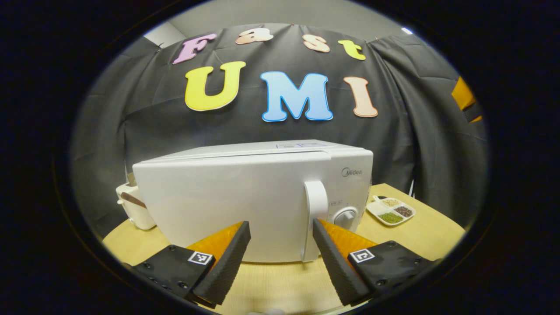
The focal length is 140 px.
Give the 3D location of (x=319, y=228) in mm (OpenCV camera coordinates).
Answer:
(41, 79, 122)

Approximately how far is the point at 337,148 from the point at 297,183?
3.85 inches

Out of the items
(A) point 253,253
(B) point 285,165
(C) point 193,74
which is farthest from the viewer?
(C) point 193,74

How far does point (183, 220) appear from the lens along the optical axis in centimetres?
17.1

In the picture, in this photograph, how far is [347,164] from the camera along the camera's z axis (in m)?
0.17

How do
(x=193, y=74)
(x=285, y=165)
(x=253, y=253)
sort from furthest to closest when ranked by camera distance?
1. (x=193, y=74)
2. (x=253, y=253)
3. (x=285, y=165)

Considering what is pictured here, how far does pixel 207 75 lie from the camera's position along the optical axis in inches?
22.09

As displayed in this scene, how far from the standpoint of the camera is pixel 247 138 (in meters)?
0.64

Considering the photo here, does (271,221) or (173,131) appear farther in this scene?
(173,131)

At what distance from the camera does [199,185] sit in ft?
0.54

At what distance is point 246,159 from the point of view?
0.16 m

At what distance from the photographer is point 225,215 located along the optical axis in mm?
173

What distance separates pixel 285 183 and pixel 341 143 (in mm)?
602

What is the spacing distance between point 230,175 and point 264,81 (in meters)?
0.66

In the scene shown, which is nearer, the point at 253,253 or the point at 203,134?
the point at 253,253

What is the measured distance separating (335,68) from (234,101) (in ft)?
2.13

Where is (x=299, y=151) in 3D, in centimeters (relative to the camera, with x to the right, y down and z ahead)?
(2.9, -1.3, 19.6)

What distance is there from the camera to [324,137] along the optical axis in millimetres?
666

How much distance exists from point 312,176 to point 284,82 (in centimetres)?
66.3

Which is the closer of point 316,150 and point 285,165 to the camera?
point 285,165

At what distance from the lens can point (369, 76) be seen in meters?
0.65

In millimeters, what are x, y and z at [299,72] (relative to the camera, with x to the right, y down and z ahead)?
(112, -544, 630)

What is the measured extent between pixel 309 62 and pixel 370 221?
932 millimetres
